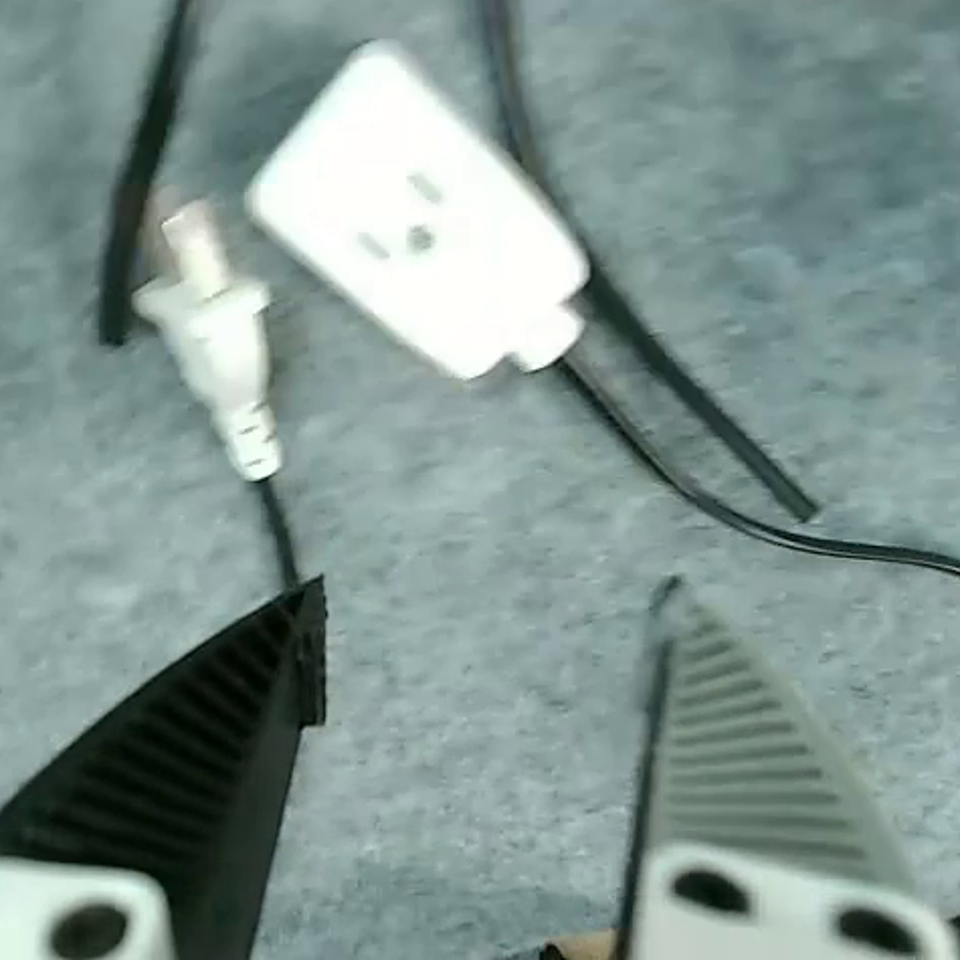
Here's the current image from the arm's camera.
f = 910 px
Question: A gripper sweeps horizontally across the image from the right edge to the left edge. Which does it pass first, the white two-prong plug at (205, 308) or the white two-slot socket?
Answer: the white two-slot socket

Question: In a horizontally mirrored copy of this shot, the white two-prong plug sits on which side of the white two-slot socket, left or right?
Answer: right

